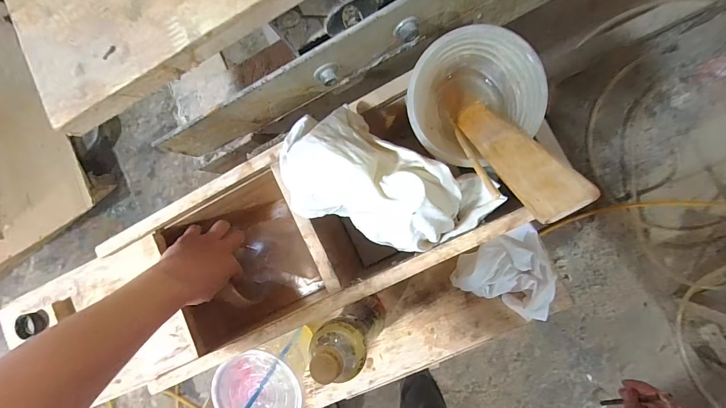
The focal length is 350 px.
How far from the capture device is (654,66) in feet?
3.01

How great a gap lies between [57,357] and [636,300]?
125.0 cm

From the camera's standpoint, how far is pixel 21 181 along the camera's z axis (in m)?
1.23

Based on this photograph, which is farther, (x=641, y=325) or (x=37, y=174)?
(x=37, y=174)

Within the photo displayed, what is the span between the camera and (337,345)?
36.9 cm

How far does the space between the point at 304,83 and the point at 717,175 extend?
1.13m

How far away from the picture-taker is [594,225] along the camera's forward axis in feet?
3.25

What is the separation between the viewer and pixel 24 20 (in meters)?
0.25

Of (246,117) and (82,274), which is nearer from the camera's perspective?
(246,117)

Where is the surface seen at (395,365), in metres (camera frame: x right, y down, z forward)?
(0.049, 0.246, 0.533)

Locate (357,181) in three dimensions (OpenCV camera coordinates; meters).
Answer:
(-0.004, -0.018, 0.283)

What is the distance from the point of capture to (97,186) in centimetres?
122.0

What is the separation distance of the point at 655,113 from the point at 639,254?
0.39 meters

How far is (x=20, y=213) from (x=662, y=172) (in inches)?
80.97

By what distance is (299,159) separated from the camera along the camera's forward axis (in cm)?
30.2

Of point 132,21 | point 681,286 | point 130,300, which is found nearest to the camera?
point 132,21

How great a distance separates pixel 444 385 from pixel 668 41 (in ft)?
3.77

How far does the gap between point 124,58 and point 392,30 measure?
213mm

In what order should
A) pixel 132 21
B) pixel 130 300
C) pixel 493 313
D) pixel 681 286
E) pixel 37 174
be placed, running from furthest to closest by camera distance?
pixel 37 174
pixel 681 286
pixel 493 313
pixel 130 300
pixel 132 21

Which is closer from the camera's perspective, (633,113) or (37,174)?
(633,113)

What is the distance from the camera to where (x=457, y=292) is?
0.52 meters

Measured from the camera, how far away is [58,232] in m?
1.30

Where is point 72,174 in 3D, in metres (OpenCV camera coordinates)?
(-0.982, -0.099, 1.180)
